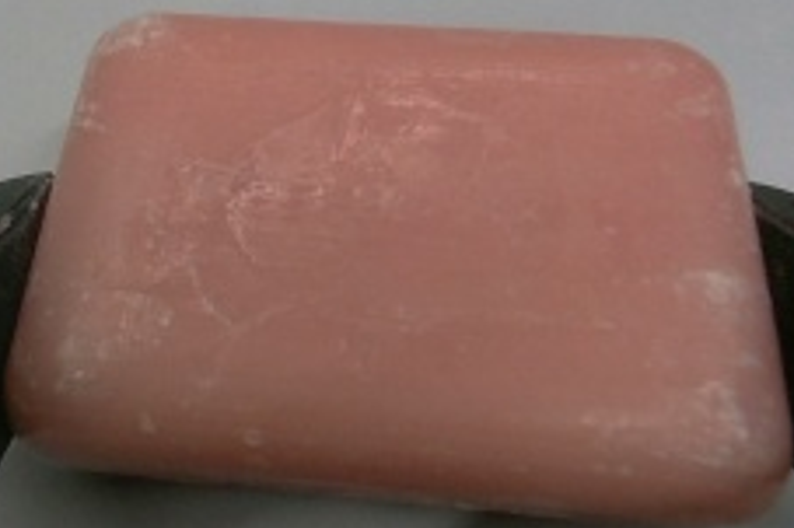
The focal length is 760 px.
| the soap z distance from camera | 0.07 metres |
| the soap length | 0.07 metres |
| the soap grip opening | 0.05 metres |
